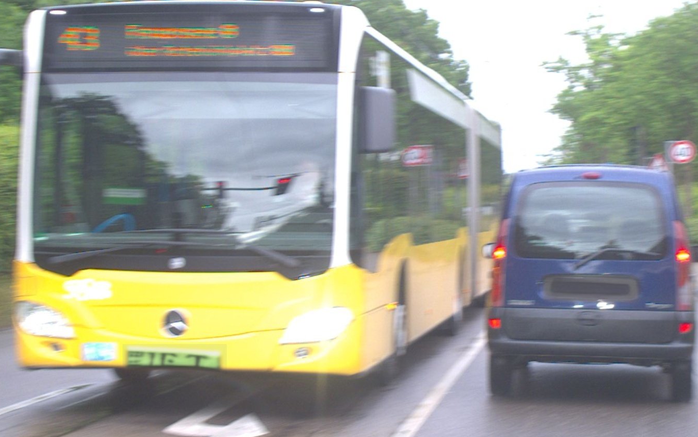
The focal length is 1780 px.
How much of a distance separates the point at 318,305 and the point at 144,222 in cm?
208

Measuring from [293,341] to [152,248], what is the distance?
1.18 m

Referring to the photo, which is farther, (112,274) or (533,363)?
(533,363)

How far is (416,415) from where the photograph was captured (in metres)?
12.5

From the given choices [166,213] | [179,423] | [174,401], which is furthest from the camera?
[166,213]

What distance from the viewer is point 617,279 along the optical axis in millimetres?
12984

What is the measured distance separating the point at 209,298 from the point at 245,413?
0.85 m

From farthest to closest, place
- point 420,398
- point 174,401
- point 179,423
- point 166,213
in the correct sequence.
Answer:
point 166,213, point 420,398, point 174,401, point 179,423

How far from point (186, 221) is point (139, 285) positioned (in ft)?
2.07

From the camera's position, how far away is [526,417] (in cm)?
1233

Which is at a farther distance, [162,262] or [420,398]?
[420,398]

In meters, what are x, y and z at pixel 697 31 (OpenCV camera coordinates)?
(9.67, -5.14, 49.49)

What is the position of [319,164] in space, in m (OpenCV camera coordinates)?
(-0.22, -0.40, 13.37)

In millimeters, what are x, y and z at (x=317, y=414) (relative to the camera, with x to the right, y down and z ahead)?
(-216, 1354, 12394)

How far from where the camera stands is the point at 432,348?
1808 centimetres

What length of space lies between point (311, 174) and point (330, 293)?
4.39ft

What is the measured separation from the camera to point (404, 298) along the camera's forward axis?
14.1 meters

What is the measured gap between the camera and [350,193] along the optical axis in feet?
43.8

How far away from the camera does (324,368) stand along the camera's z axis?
12.3 metres

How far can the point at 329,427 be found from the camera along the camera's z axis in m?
12.0

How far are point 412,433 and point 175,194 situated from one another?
12.2 ft

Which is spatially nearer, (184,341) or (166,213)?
(184,341)

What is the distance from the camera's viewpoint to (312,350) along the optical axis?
40.4 ft
